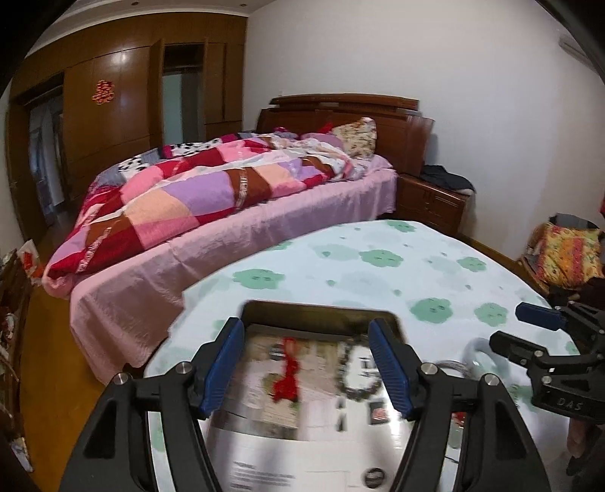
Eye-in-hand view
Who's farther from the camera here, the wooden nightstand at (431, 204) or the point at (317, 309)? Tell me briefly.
The wooden nightstand, I'd say.
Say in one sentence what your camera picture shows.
My gripper is over a cloth-covered table with an open container of small items on it, in a bedroom with a large bed behind.
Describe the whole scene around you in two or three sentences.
I'm in a bedroom with white walls, brown wood panelling and a bed covered in a colourful patchwork quilt and a pink sheet. In front of me is a table with a white cloth patterned in green, holding a container with a beaded strand and a red item in it. My black gripper fingers with blue pads are at the bottom, and another similar gripper is at the right.
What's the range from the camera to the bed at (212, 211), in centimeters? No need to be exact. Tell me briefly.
74 centimetres, roughly.
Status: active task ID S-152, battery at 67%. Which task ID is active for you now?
Task S-152
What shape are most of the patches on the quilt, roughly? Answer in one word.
Rectangular
